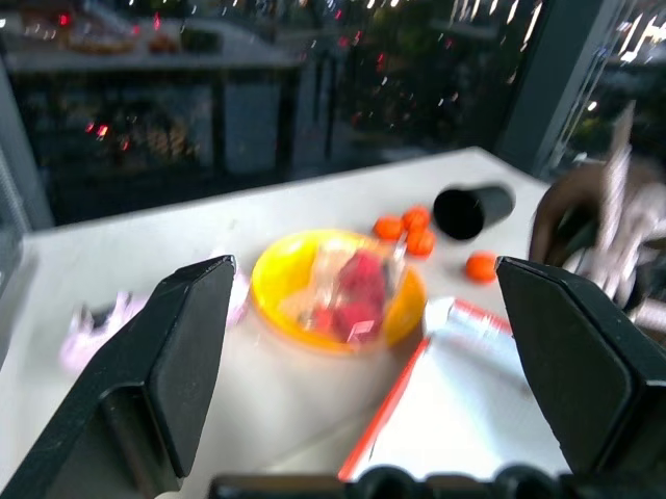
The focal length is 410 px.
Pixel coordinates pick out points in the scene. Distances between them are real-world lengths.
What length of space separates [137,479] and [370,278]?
0.380 metres

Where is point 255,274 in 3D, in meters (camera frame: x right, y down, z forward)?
(-0.085, 0.027, 0.452)

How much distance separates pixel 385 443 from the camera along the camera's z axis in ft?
1.035

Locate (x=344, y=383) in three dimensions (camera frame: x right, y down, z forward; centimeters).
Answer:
(1.1, 12.3, 37.8)

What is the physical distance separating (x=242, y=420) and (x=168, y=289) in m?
0.295

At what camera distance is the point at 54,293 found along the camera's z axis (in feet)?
1.394

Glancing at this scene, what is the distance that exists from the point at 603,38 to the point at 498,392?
1339mm

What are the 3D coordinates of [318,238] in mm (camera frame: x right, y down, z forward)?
(-17, -14, 507)

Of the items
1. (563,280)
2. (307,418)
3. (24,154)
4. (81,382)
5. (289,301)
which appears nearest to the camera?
(81,382)

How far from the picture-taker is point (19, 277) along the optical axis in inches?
17.34

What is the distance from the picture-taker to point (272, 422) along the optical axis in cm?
33.7

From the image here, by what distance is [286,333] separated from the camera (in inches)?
15.69

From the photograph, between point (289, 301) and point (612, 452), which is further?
point (289, 301)

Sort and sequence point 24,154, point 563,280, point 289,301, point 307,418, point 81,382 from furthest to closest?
point 24,154, point 289,301, point 307,418, point 563,280, point 81,382

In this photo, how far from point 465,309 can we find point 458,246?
260mm

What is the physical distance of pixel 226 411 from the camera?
1.118ft

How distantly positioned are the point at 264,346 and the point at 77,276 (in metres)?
0.233

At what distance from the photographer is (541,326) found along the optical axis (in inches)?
3.27

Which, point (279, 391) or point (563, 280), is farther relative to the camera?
point (279, 391)

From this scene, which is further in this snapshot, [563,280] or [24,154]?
[24,154]

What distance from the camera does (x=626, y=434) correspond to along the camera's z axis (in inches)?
2.46

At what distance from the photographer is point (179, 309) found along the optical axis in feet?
0.232
